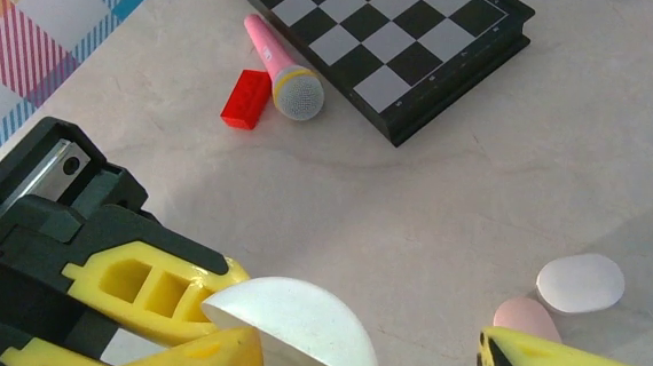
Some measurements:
**If objects in the photo were listed from top to bottom, which of the lid or the pink toy microphone would come earlier?**
the pink toy microphone

**Someone who gets it right says the pink toy microphone is on which side of the gripper in the camera view, left or right?**
left

**Someone ordered these by distance from the lens, farthest first: the lid, then the red brick at <243, 100>. Is that wrong or correct?**
wrong

